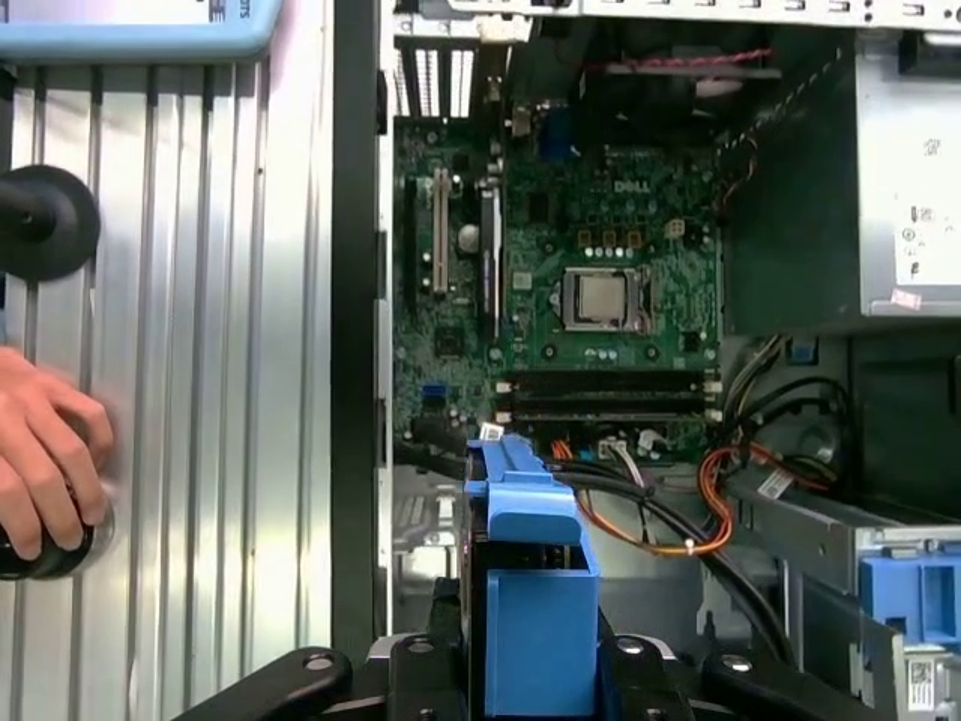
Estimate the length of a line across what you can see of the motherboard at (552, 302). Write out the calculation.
Physical size ~ 20.9 cm
Opposite edges: (543, 440), (564, 150)
Size in the image = sqrt((564 - 543)**2 + (440 - 150)**2) = 291 px
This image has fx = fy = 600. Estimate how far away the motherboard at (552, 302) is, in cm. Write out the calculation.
Depth = focal length * physical size / size in the image = 600 * 20.9 / 291 = 43.1 cm
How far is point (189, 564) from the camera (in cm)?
42.4
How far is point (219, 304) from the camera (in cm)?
43.1
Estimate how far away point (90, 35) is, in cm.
39.8
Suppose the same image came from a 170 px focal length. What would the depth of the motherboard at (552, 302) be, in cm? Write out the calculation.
Depth = focal length * physical size / size in the image = 170 * 20.9 / 291 = 12.2 cm
